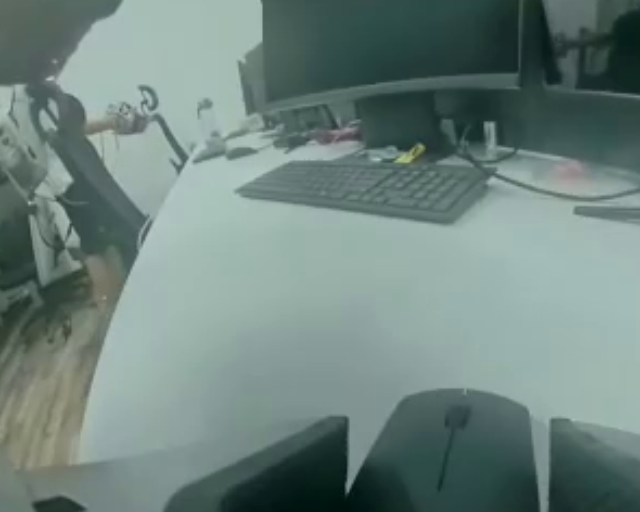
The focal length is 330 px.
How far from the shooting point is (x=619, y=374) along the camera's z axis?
108 millimetres

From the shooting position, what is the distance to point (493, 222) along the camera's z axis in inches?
11.08

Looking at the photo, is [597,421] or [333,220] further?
[333,220]

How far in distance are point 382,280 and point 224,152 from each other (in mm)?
1251

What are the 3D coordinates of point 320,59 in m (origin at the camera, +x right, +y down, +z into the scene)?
(-0.019, -0.354, 0.566)

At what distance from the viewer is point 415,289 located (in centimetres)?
22.7

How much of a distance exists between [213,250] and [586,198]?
43.0 cm

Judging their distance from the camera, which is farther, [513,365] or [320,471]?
[513,365]

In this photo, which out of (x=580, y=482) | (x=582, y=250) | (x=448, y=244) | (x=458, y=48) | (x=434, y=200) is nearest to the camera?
(x=580, y=482)

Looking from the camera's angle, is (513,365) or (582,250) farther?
(582,250)

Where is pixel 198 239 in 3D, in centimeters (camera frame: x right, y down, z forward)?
(-16.0, -2.1, 45.3)

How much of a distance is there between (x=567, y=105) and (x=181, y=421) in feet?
1.533

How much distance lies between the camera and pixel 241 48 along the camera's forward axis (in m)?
2.783

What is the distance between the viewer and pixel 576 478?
0.174ft

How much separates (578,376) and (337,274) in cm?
19.7

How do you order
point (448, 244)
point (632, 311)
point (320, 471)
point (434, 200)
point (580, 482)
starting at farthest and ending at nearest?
point (434, 200), point (448, 244), point (632, 311), point (320, 471), point (580, 482)

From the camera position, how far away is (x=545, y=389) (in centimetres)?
12.2

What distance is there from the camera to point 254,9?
2.681 m

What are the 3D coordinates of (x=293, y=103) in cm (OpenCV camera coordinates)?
(-6.4, -30.2, 64.8)

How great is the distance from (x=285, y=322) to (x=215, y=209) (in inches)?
14.94

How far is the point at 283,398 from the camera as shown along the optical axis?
0.180m

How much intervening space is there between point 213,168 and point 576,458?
1.104 m

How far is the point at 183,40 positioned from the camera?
8.675ft
